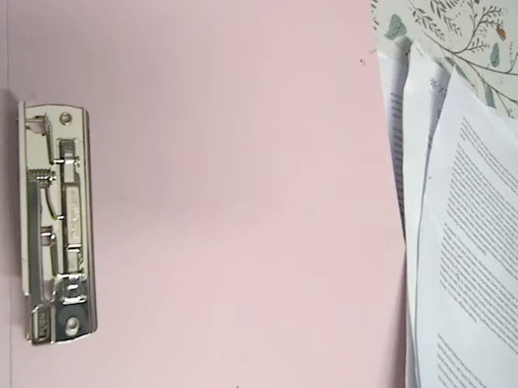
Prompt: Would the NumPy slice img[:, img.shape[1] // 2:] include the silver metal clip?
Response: no

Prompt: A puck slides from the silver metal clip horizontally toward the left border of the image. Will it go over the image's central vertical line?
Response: no

